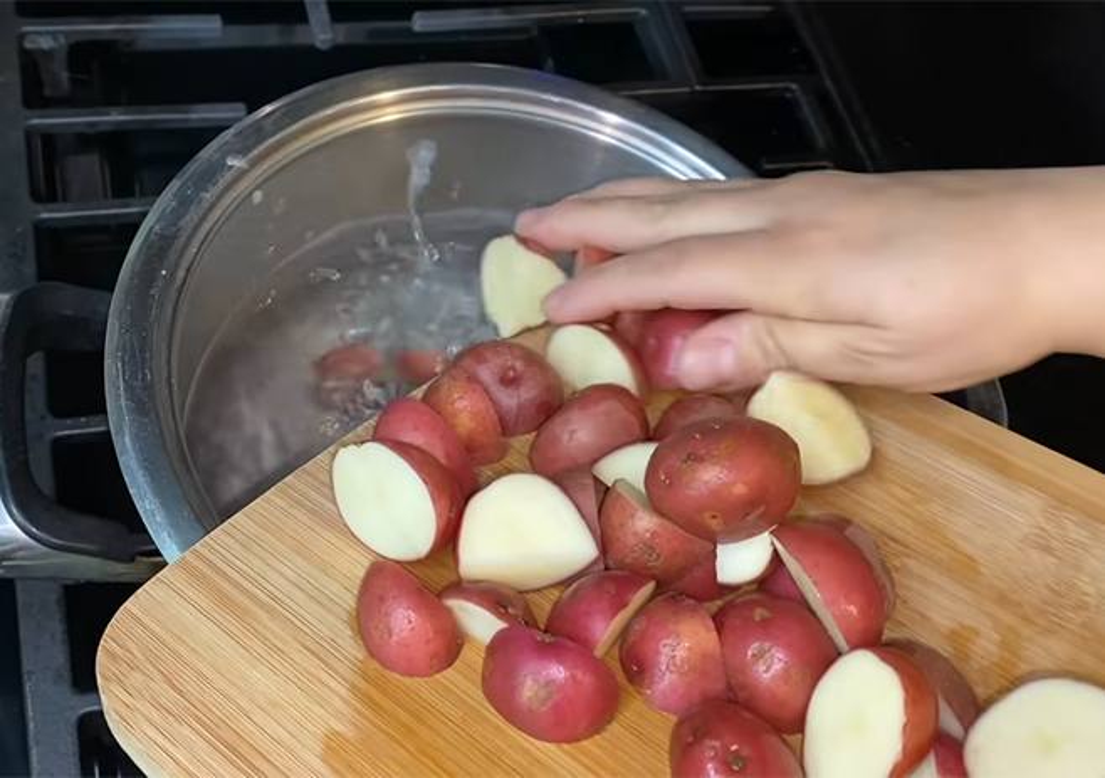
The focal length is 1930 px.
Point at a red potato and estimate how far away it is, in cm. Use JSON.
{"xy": [724, 478], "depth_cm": 59.8}
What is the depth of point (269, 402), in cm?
72.8
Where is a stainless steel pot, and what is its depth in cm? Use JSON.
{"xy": [335, 259], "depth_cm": 78.2}
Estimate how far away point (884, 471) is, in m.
0.653
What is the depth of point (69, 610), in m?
0.655
